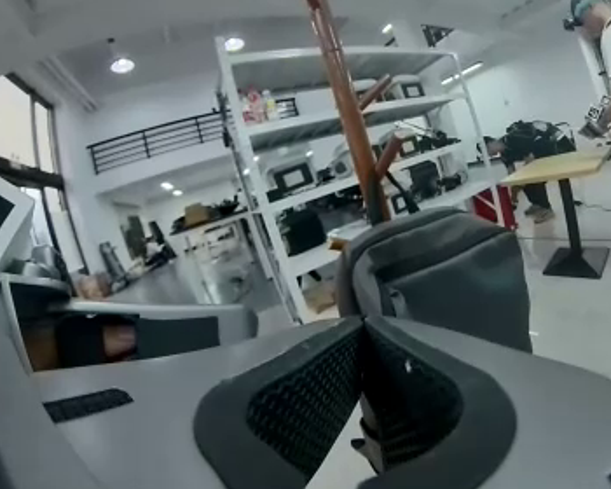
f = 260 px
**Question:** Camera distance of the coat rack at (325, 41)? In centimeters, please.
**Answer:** 30.9

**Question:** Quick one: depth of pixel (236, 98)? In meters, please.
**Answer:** 1.224

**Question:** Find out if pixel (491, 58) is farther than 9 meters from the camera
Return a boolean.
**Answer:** False

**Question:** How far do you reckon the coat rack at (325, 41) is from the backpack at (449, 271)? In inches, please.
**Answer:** 14.1

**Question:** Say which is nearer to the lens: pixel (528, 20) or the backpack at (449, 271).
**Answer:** backpack at (449, 271)

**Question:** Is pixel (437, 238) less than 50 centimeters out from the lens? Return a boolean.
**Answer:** True

